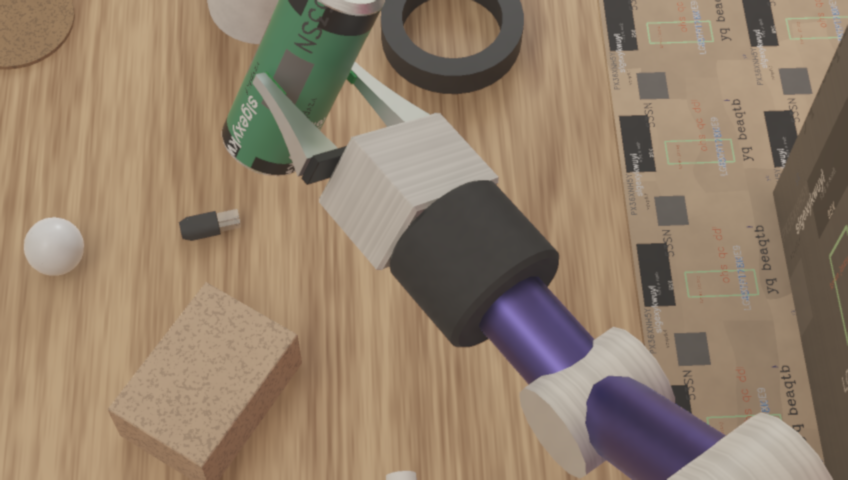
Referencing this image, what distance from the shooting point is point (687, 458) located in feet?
2.041

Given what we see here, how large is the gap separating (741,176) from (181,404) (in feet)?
3.625

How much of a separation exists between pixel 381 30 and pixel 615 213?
8.88 inches

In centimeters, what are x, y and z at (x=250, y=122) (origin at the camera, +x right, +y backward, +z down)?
(-10.0, -81.8, -6.8)

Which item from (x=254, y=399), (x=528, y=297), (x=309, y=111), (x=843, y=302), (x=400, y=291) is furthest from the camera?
(x=843, y=302)

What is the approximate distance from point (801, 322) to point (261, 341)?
974 millimetres

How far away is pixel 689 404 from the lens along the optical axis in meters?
1.675

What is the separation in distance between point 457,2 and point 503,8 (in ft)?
0.157

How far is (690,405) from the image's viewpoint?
1674 millimetres

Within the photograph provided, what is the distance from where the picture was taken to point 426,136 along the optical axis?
2.552ft

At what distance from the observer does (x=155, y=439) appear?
2.895ft

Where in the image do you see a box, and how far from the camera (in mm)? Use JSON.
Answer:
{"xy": [207, 385], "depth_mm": 899}

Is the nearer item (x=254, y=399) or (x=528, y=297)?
(x=528, y=297)

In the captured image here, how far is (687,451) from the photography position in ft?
2.050

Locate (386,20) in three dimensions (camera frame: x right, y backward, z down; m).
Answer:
(-0.028, -1.067, -0.165)

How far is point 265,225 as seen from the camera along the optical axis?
1009 mm

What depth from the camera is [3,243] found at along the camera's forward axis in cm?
99.9

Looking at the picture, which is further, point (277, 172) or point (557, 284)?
point (557, 284)
